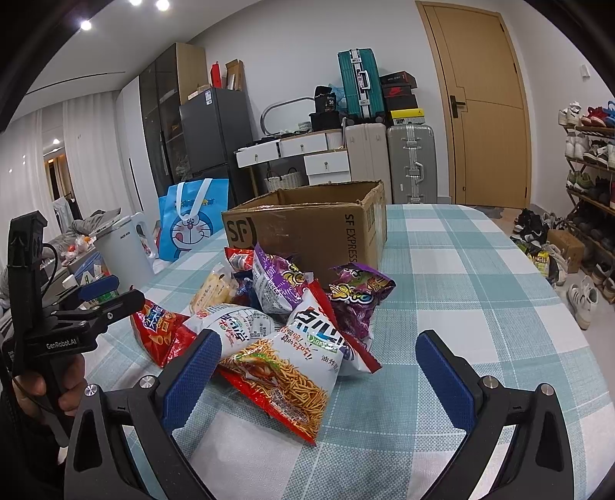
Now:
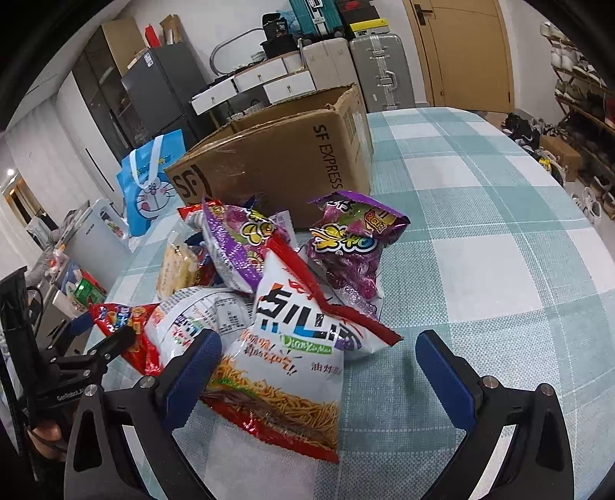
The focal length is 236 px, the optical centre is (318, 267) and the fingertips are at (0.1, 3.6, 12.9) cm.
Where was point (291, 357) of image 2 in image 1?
[311, 348]
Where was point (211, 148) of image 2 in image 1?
[268, 210]
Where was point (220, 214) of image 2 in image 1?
[270, 259]
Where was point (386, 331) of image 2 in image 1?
[372, 360]
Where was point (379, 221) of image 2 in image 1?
[376, 284]
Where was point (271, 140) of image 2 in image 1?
[313, 217]
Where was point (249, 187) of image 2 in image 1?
[288, 248]
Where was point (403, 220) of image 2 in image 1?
[391, 283]
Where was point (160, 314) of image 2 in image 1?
[206, 312]
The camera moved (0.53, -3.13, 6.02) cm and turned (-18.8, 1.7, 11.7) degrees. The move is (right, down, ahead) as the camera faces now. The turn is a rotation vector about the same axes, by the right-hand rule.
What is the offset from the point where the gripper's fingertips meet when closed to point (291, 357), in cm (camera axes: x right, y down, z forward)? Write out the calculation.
Same point in image 1: (311, 348)
Lens distortion: small
Without the rotation = (311, 348) rotated by (18.8, -1.7, -11.7) degrees = (313, 269)
Disparity in y = 269 - 357 = -88 px
Pixels from centre = 269 - 267 = 2 px
Depth = (focal length · move down - pixels from centre · move ahead) / disparity = (236 · (-3.13) - 2 · 6.02) / (-88) = (-738.68 - 12.04) / (-88) = -750.72 / (-88) = 8.5 cm
Right of the camera = (x - centre x) · depth / focal length = (291 - 318) · 8.5 / 236 = -1.0 cm
Down from the camera = (y - centre y) · depth / focal length = (357 - 267) · 8.5 / 236 = 3.2 cm
From the fingertips = (right, down, depth) - fingertips = (-1.0, 3.2, 8.5) - (0.1, 3.6, 12.9) = (-1.1, -0.4, -4.4) cm
Between the fingers? maybe
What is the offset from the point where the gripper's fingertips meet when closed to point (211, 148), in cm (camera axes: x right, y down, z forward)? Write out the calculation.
Same point in image 1: (268, 210)
Lens distortion: too large to triangulate
Depth by eye ≈ 16.4 cm
Right of the camera ≈ -8.9 cm
Down from the camera ≈ -9.9 cm
From the fingertips = (right, down, depth) - fingertips = (-8.9, -9.9, 16.4) - (0.1, 3.6, 12.9) = (-9.0, -13.5, 3.5) cm
Between the fingers? no
